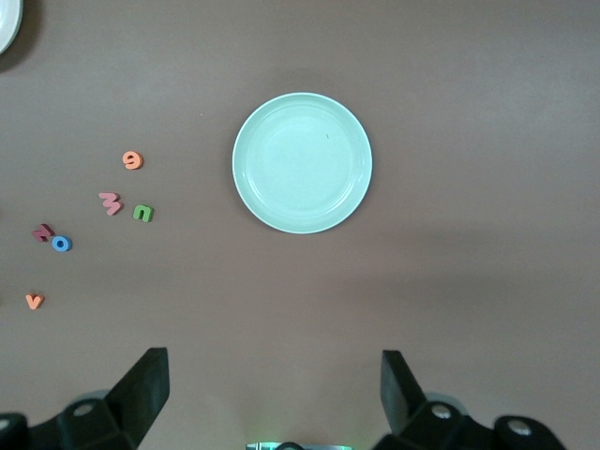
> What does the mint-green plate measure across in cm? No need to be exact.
20cm
